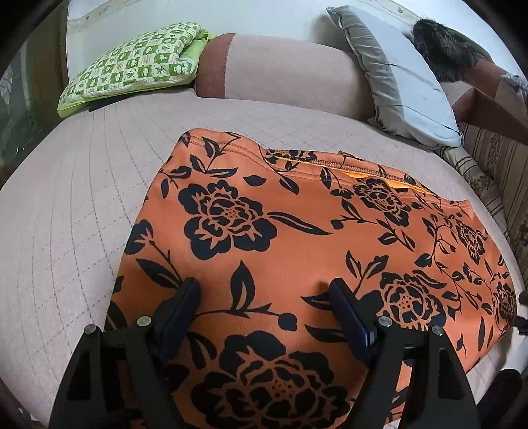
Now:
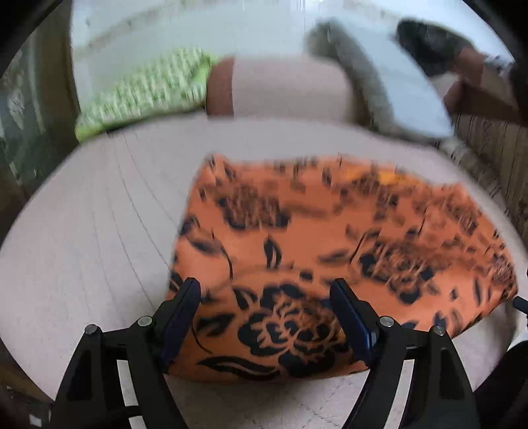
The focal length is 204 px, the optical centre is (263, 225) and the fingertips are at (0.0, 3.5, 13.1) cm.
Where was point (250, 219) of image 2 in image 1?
[220, 233]
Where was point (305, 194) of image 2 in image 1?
[298, 198]
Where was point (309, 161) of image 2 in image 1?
[306, 155]
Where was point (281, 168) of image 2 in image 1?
[272, 159]
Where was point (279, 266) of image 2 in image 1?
[249, 309]
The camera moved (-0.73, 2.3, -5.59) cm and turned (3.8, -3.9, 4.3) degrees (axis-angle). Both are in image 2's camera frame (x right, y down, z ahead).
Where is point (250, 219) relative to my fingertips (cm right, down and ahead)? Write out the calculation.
Match in image 1: (220, 233)
Lens distortion: small
Without the rotation = (220, 233) rotated by (-3.8, 3.9, -4.3) degrees = (235, 249)
Disparity in y = 249 - 219 = 30 px
Pixels from centre = 249 - 225 = 24 px
Depth = (focal length × move down - pixels from centre × move ahead) / disparity = (204 × 2.3 - 24 × (-5.59)) / 30 = (469.2 - (-134.16)) / 30 = 603.36 / 30 = 20.1 cm
Right of the camera = (x - centre x) × depth / focal length = (250 - 263) × 20.1 / 204 = -1.3 cm
Down from the camera = (y - centre y) × depth / focal length = (219 - 225) × 20.1 / 204 = -0.6 cm
From the fingertips = (right, down, depth) - fingertips = (-1.3, -0.6, 20.1) - (0.0, 3.5, 13.1) = (-1.3, -4.1, 7.0) cm
Between the fingers? no
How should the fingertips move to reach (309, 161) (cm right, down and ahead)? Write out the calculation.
Match in image 1: (306, 155)
Lens distortion: small
Without the rotation = (306, 155) rotated by (-3.8, 3.9, -4.3) degrees = (315, 165)
Disparity in x = 315 - 309 = 6 px, too small to triangulate
Depth ≈ 30.1 cm
Right of the camera ≈ 7.1 cm
Down from the camera ≈ -9.9 cm
From the fingertips = (right, down, depth) - fingertips = (7.1, -9.9, 30.1) - (0.0, 3.5, 13.1) = (7.1, -13.4, 17.0) cm
Between the fingers? no
